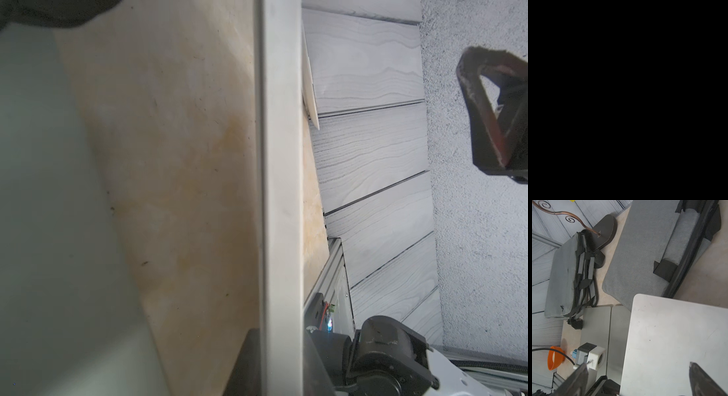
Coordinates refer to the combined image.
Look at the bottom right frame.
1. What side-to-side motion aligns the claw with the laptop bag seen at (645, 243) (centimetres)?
1.6 right
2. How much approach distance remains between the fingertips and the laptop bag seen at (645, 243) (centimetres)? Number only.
30.0
